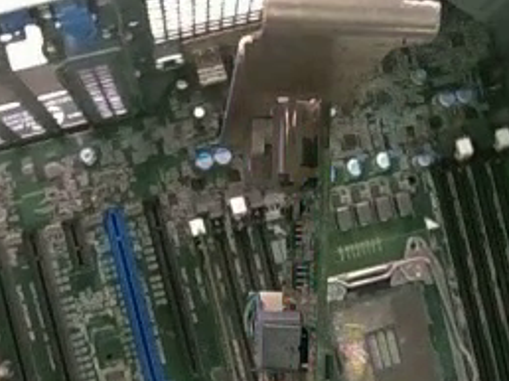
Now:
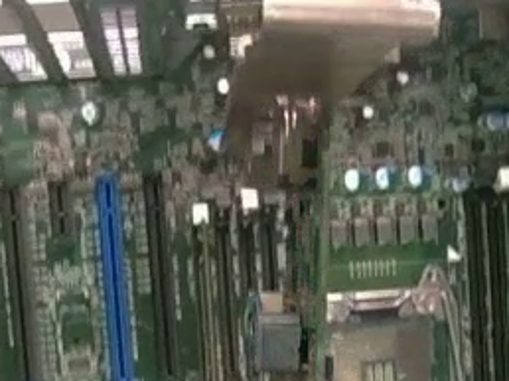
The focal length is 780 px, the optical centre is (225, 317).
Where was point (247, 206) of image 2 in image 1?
[238, 212]
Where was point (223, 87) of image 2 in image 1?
[201, 110]
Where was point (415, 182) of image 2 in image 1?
[384, 166]
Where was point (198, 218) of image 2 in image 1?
[196, 231]
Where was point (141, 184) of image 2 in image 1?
[142, 210]
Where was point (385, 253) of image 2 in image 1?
[369, 233]
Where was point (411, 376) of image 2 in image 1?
[411, 338]
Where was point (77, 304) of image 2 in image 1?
[105, 324]
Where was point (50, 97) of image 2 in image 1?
[52, 148]
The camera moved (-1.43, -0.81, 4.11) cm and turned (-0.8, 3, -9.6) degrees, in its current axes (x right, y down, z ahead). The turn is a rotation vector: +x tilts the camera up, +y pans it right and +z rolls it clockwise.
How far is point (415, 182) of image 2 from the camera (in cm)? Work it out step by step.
Same point in image 1: (384, 166)
Lens distortion: small
Corrected for the turn = (384, 166) rotated by (0.8, -3, 9.6) degrees = (366, 181)
Shift in x = 366 - 415 = -49 px
Pixels from centre = 366 - 225 = 141 px
Depth = (focal length * move right - pixels from centre * move ahead) / shift = (780 * (-1.43) - 141 * 4.11) / (-49) = (-1115.4 - 579.51) / (-49) = -1694.91 / (-49) = 34.6 cm
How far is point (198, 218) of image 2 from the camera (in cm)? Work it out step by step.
Same point in image 1: (196, 231)
Lens distortion: small
Corrected for the turn = (196, 231) rotated by (0.8, -3, 9.6) degrees = (171, 213)
Shift in x = 171 - 198 = -27 px
Pixels from centre = 171 - 225 = -54 px
Depth = (focal length * move right - pixels from centre * move ahead) / shift = (780 * (-1.43) - (-54) * 4.11) / (-27) = (-1115.4 - (-221.94)) / (-27) = -893.46 / (-27) = 33.1 cm
